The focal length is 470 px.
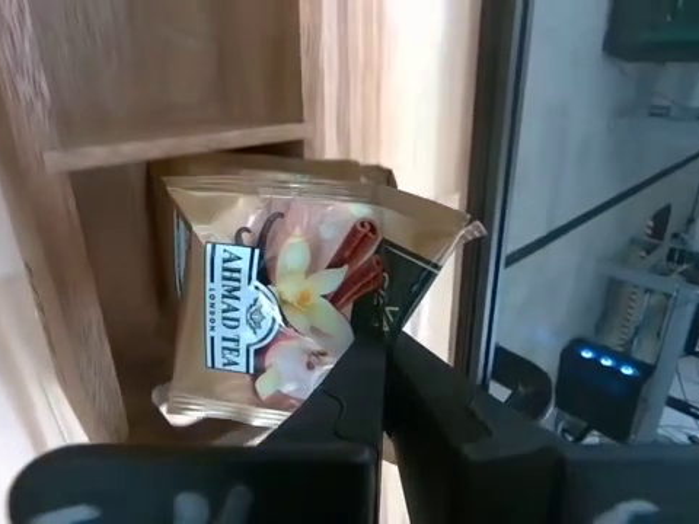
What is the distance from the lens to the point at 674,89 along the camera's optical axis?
8.398ft

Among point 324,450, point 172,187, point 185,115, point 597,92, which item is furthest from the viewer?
point 597,92

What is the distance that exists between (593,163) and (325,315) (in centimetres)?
277.0

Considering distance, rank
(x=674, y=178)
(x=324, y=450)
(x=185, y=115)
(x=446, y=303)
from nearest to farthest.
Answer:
(x=324, y=450) → (x=185, y=115) → (x=446, y=303) → (x=674, y=178)

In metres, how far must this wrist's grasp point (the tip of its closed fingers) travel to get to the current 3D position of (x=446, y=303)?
0.202

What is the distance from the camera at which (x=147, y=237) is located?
0.153 metres

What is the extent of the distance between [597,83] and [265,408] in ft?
8.532

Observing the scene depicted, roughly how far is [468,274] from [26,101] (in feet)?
0.846

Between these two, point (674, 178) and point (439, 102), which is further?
point (674, 178)

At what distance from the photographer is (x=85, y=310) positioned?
0.109m

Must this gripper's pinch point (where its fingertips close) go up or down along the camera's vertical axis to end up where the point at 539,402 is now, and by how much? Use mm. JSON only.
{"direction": "down", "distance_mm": 87}

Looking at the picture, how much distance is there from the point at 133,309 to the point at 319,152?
95mm

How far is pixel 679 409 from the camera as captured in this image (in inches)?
110.55

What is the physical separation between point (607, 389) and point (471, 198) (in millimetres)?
3085

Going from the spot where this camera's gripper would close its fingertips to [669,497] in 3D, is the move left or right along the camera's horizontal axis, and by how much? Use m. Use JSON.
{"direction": "right", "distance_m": 0.017}

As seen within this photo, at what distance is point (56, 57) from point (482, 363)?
0.302 metres

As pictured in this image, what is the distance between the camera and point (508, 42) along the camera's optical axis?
248 millimetres

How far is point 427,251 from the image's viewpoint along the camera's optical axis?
0.330ft

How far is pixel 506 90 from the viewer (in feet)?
0.844

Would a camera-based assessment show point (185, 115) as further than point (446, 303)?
No

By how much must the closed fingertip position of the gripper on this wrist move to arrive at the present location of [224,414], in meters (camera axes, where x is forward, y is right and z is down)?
(0.007, -0.039, 0.019)

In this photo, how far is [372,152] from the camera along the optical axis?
0.718 feet

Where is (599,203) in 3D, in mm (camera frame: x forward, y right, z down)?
(2725, 1419, -335)

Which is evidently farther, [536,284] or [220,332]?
[536,284]

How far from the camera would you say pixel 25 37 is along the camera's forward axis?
0.087m

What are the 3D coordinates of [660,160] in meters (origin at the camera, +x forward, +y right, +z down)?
(3.224, 2.090, -0.681)

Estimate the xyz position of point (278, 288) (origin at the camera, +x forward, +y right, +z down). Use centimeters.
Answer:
(10.9, -1.6, 0.6)
